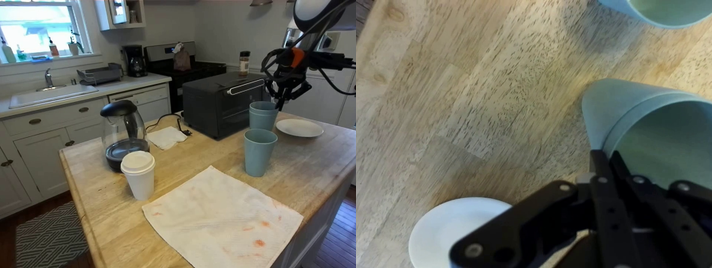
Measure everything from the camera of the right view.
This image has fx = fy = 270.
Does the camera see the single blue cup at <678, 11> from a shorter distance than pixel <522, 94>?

Yes

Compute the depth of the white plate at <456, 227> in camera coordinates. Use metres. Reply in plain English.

The distance between the lens and the white plate at <456, 227> is 0.378 metres.

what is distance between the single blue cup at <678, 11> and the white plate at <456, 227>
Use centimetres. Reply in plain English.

distance from the single blue cup at <678, 11> to the white plate at <456, 227> is roughly 35.4 centimetres

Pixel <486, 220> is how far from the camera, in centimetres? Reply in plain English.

The range from the camera to pixel <486, 220> is 37.8 centimetres.

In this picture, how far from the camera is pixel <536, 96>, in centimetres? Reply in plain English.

From the lens, pixel <536, 96> is about 31.7 centimetres away.

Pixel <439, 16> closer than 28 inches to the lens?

Yes

